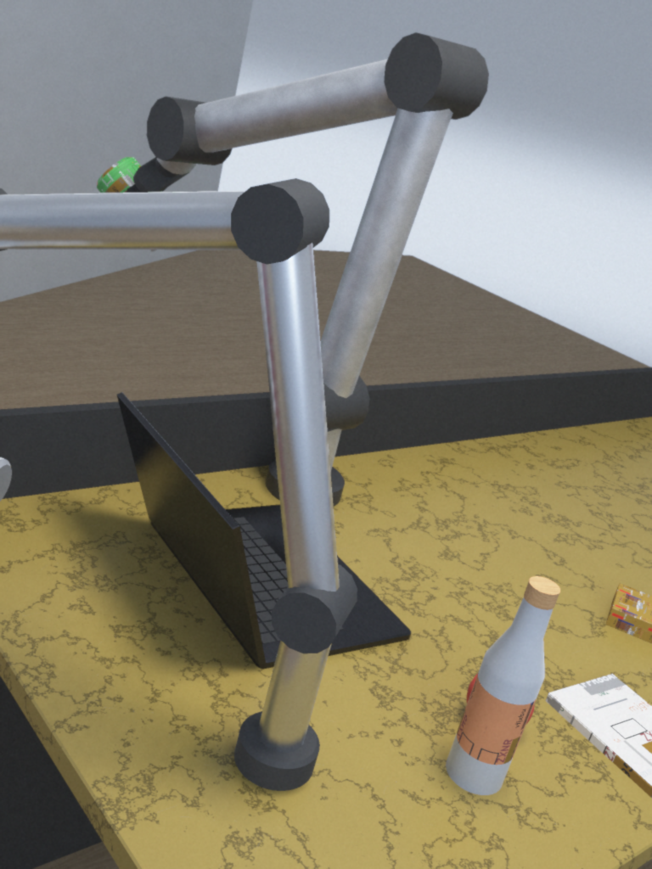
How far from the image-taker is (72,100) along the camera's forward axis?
414.2 centimetres

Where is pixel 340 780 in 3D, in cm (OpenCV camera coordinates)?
(1.4, 33.6, 91.7)

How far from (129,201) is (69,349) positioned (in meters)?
3.190

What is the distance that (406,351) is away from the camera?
487.2 cm

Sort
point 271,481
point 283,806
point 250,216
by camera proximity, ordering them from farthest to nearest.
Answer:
point 271,481, point 283,806, point 250,216

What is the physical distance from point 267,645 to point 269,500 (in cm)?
37.5

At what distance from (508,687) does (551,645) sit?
1.167ft

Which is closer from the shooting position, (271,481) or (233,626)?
(233,626)

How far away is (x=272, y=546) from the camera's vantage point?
4.167ft

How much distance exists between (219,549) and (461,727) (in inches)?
12.09

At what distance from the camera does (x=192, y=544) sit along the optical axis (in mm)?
1103

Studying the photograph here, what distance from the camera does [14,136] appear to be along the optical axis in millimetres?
3865

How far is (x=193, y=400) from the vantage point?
137.9 centimetres

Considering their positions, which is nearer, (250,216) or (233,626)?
(250,216)

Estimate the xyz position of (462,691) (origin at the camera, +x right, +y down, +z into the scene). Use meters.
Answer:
(0.158, 0.297, 1.093)

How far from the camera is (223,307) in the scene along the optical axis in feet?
15.885

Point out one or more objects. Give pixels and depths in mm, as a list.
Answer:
- laptop [223, 555]: 995 mm

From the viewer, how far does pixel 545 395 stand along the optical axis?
192.7cm
